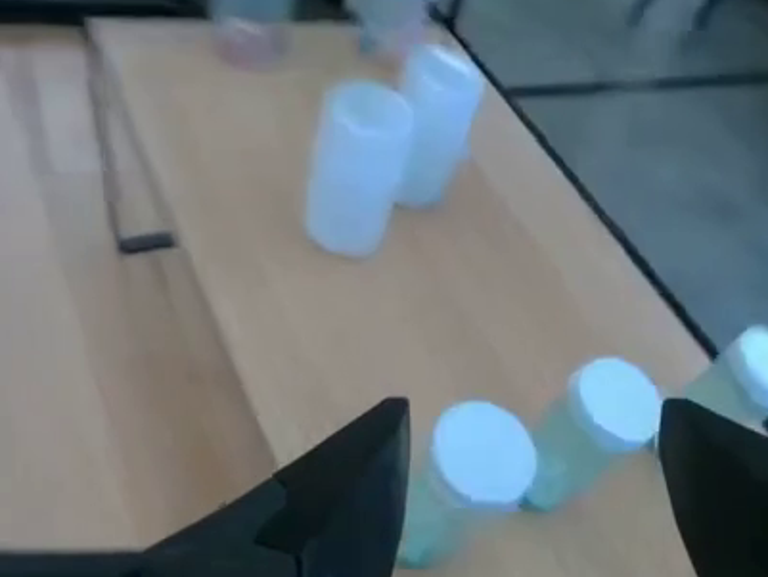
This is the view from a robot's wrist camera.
To be horizontally centred in the wrist-camera photo, does the bottle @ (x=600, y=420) need to move right or left?
Answer: left
Horizontal direction for moving the bottle to the white cap @ (x=481, y=455)? (left/right)
Answer: left
